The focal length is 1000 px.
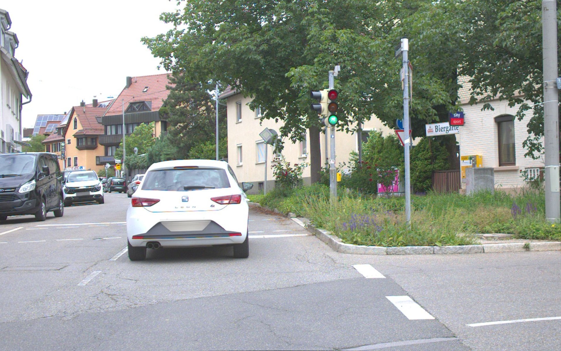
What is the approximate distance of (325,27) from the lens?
26835 millimetres

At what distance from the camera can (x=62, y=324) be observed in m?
9.13

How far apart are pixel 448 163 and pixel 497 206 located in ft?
76.8

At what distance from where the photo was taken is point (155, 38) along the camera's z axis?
3171cm

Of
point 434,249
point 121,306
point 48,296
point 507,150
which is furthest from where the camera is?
point 507,150

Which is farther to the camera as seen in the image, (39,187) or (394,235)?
(39,187)

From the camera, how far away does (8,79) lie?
41826 millimetres

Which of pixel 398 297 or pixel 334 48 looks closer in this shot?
pixel 398 297

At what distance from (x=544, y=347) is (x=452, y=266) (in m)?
5.40

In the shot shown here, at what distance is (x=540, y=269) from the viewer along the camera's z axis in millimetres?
12775

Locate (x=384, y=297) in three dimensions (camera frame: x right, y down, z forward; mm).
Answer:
(1095, 1288, 10357)

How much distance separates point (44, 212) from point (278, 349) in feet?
67.4

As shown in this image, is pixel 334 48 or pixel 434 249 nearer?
pixel 434 249

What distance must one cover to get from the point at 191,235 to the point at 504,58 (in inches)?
413

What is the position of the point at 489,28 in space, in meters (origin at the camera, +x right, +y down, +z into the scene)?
(4.31, -2.90, 20.43)

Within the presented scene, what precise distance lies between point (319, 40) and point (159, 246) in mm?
14233

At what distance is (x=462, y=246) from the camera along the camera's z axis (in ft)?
47.7

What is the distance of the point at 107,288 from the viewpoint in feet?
37.4

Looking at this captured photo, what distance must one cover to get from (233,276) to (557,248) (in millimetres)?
5564

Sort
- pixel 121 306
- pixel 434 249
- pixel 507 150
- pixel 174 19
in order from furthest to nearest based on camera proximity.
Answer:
pixel 507 150 > pixel 174 19 > pixel 434 249 > pixel 121 306

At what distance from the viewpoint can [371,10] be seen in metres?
33.3

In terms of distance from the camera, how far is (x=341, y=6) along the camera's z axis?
28.4 meters

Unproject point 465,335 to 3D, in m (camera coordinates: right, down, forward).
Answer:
(1.52, 1.32, 8.17)
